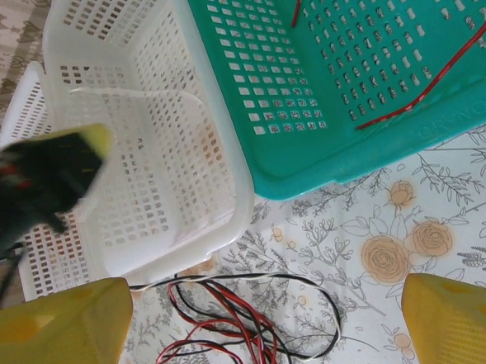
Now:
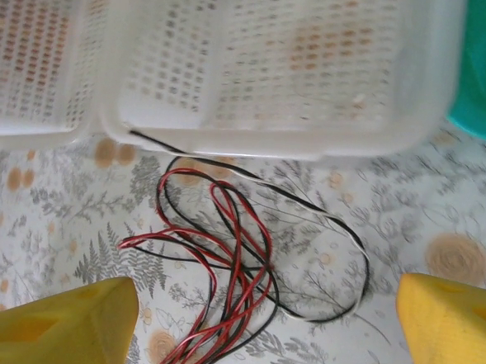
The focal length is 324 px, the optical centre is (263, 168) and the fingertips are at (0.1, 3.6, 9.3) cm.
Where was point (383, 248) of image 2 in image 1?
[333, 272]
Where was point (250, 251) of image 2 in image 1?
[251, 319]
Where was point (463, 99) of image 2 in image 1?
[257, 179]
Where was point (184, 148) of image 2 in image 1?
[144, 283]
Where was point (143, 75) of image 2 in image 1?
[114, 230]
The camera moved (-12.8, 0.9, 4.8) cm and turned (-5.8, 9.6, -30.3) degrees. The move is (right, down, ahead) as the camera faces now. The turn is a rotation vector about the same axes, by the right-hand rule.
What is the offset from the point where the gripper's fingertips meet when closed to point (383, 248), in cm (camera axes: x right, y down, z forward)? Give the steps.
In image 1: (333, 272)
Lens distortion: small
With the camera's turn undone = (333, 272) rotated by (5.8, -9.6, 30.3) degrees = (228, 244)
Parallax in x = 228 - 383 = -155 px
Pixels from centre = 228 - 263 = -35 px
Depth = (focal length * move right - pixels from centre * move ahead) / parallax = (324 * (-12.8) - (-35) * 4.8) / (-155) = (-4147.2 - (-168)) / (-155) = -3979.2 / (-155) = 25.7 cm
Right of the camera = (x - centre x) * depth / focal length = (383 - 263) * 25.7 / 324 = 9.5 cm
Down from the camera = (y - centre y) * depth / focal length = (248 - 168) * 25.7 / 324 = 6.3 cm
Offset = (right, down, depth) - fingertips = (9.5, 6.3, 25.7) - (0.1, 3.6, 9.3) = (9.4, 2.7, 16.4) cm
Between the fingers? no
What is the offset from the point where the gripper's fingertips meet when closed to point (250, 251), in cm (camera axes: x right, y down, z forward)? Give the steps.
In image 1: (251, 319)
Lens distortion: small
With the camera's turn undone = (251, 319) rotated by (5.8, -9.6, 30.3) degrees = (133, 247)
Parallax in x = 133 - 250 = -117 px
Pixels from centre = 133 - 263 = -130 px
Depth = (focal length * move right - pixels from centre * move ahead) / parallax = (324 * (-12.8) - (-130) * 4.8) / (-117) = (-4147.2 - (-624)) / (-117) = -3523.2 / (-117) = 30.1 cm
Right of the camera = (x - centre x) * depth / focal length = (250 - 263) * 30.1 / 324 = -1.2 cm
Down from the camera = (y - centre y) * depth / focal length = (251 - 168) * 30.1 / 324 = 7.7 cm
Offset = (right, down, depth) - fingertips = (-1.2, 7.7, 30.1) - (0.1, 3.6, 9.3) = (-1.3, 4.1, 20.8) cm
Between the fingers? no
